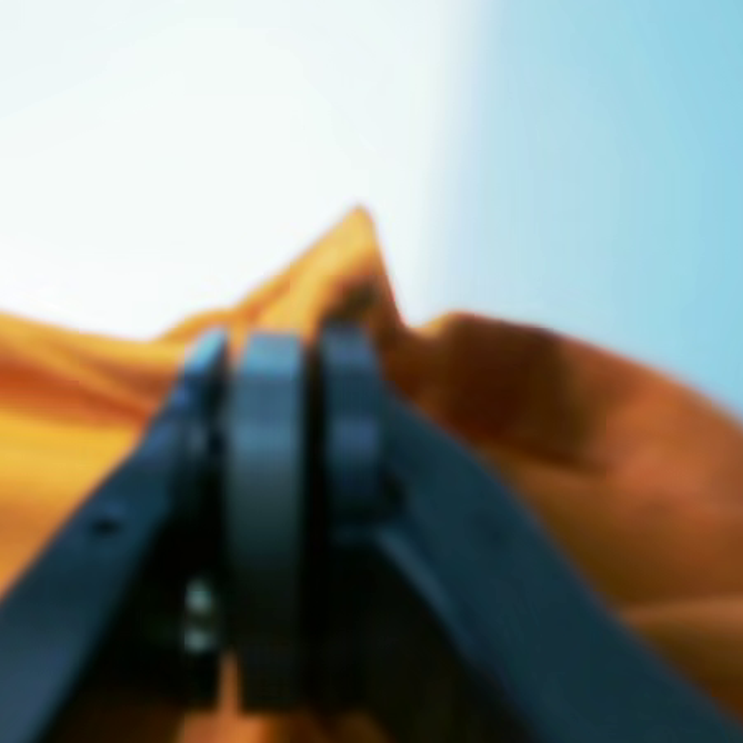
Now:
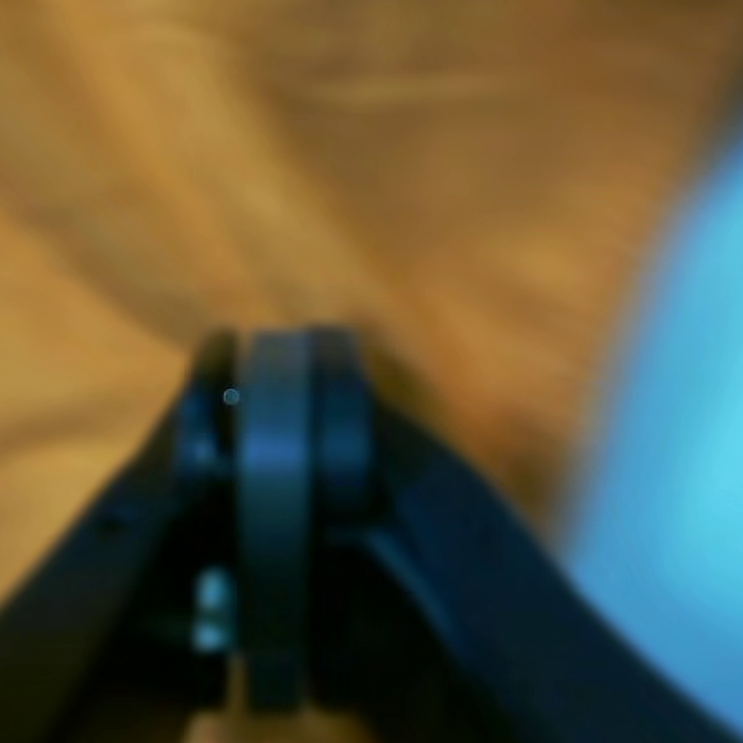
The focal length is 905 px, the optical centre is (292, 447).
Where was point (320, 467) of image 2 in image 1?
on the gripper
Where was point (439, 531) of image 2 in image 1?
on the gripper
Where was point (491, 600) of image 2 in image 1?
on the gripper
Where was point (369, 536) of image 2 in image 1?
on the gripper
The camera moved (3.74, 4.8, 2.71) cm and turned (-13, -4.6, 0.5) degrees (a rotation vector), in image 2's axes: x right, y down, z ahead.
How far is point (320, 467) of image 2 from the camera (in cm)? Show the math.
Same point in image 1: it moves with the camera, so can't triangulate
Depth ≈ 9.1 cm
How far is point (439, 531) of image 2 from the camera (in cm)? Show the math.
Same point in image 1: it moves with the camera, so can't triangulate
Depth ≈ 8.3 cm
